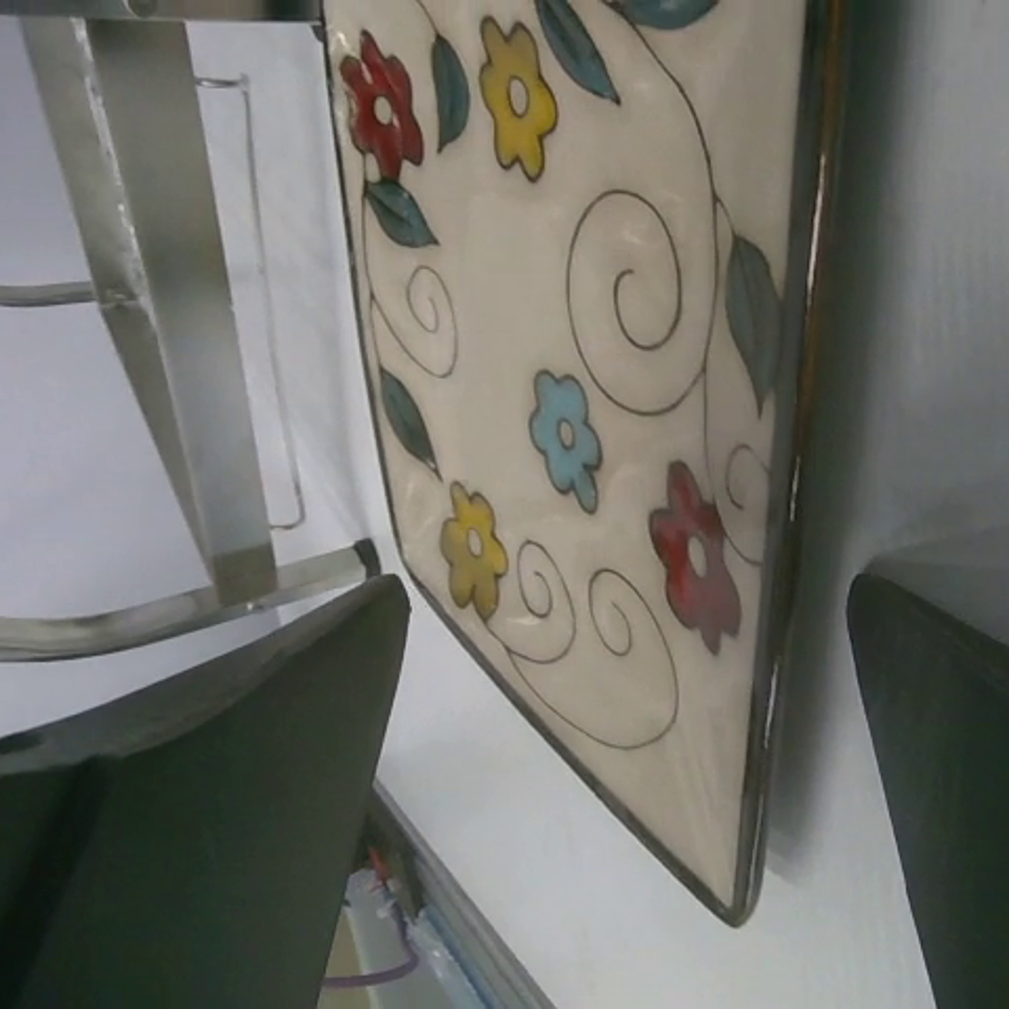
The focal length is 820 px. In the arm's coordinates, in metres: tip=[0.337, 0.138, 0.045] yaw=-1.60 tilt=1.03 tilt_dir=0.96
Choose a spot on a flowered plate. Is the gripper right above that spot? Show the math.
Flowered plate: pixel (570, 169)
Going straight down, the gripper lands at: (722, 576)
Gap right in the image ≈ -0.060 m
Gap up in the image ≈ 0.074 m
Image right, in the arm's axes = (cos(yaw), sin(yaw)) = (cos(-1.60), sin(-1.60)) = (-0.029, -1.000)
Image up, in the arm's axes = (-sin(yaw), cos(yaw)) = (1.000, -0.029)
Move = gap right × image right + gap up × image up = -0.060 × (-0.029, -1.000) + 0.074 × (1.000, -0.029) = (0.076, 0.058) m
Target = tip + move = (0.337, 0.138) + (0.076, 0.058) = (0.413, 0.196) m
Length of the move = √(0.076² + 0.058²) = 0.096 m
Lined up (within 0.02 m)? 0.096 ≥ 0.02, so no
